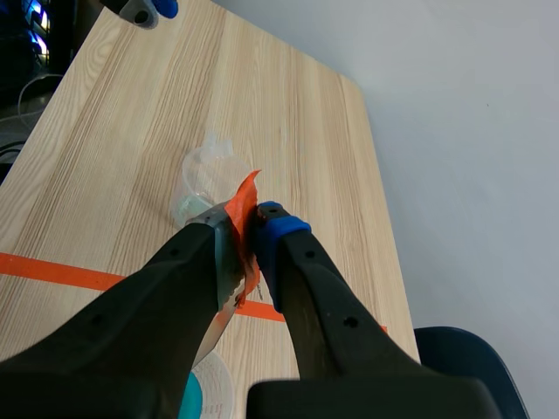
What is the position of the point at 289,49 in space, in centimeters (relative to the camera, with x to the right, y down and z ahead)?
(1.2, -38.4, 82.6)

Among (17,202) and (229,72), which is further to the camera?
(229,72)

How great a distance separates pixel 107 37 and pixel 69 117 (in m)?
0.187

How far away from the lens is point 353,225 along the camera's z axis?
623 millimetres

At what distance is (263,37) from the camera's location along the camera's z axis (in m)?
0.792

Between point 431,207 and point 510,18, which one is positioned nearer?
point 510,18

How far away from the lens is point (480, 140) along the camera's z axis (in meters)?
0.837

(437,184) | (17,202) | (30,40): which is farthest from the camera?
(30,40)

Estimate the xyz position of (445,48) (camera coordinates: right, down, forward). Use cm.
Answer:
(36.8, -36.5, 77.6)

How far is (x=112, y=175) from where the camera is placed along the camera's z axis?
0.429 meters

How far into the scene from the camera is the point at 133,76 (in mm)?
530

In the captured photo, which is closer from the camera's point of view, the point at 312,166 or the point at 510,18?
the point at 312,166

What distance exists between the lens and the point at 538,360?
106.1cm

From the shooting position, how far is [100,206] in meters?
0.401

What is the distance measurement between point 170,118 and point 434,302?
104.5 cm

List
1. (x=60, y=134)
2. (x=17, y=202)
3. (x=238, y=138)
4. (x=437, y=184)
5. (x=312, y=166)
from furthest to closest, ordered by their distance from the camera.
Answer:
(x=437, y=184), (x=312, y=166), (x=238, y=138), (x=60, y=134), (x=17, y=202)

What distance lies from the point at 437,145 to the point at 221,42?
59.5 centimetres

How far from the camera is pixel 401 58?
83.5 centimetres

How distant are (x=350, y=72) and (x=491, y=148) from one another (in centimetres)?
40.5

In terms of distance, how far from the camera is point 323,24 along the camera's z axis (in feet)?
2.857

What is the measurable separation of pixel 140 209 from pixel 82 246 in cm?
8.0

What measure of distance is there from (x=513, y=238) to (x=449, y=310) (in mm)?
359

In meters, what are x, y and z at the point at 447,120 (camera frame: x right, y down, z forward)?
(0.409, -0.220, 0.852)
